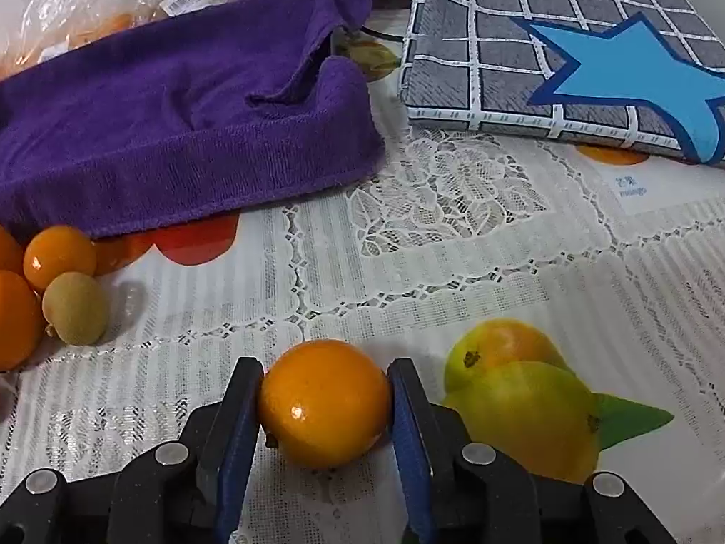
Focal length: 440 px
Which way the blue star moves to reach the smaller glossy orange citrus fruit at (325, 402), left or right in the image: left.
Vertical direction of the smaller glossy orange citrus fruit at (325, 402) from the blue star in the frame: down
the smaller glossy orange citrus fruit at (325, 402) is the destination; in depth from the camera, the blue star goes closer
